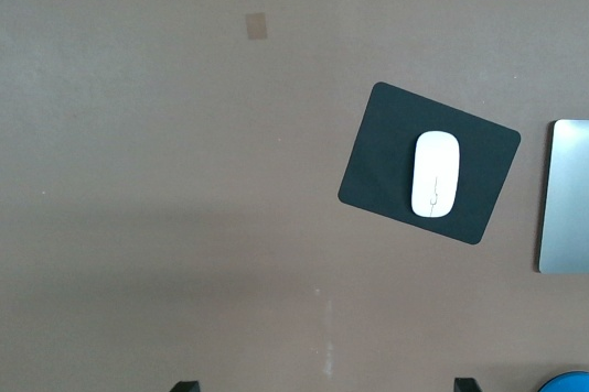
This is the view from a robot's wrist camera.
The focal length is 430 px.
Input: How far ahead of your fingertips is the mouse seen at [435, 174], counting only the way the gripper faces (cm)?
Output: That'd be 40.3cm.
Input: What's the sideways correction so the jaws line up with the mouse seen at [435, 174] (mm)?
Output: Roughly 112mm right.
